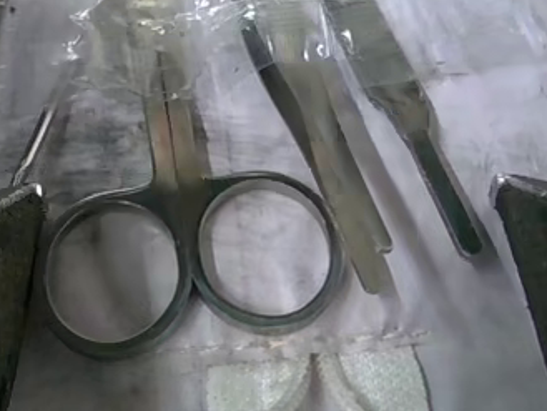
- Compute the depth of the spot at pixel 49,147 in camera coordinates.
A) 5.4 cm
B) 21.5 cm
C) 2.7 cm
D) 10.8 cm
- D)
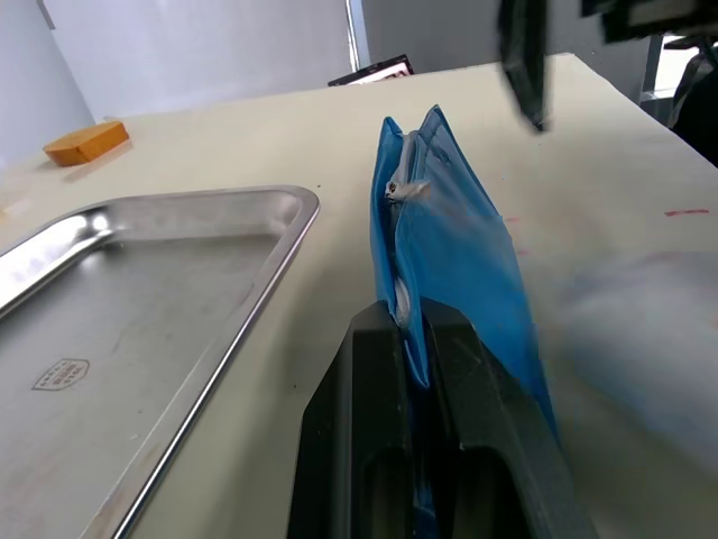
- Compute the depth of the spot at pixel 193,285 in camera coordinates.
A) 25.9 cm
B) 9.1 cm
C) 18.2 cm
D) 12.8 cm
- A)
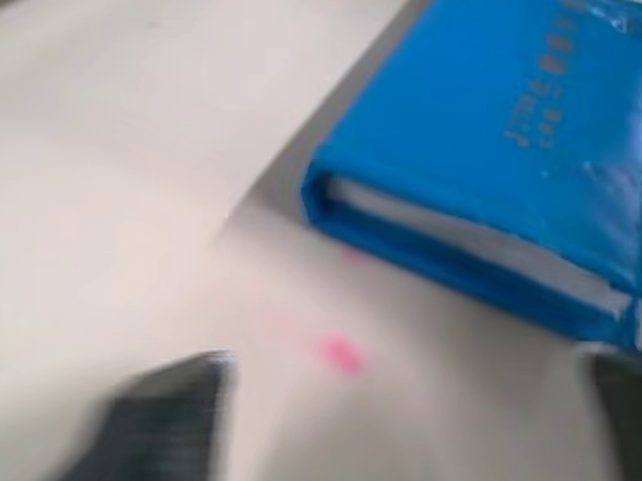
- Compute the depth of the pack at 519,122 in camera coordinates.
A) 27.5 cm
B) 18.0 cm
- B)
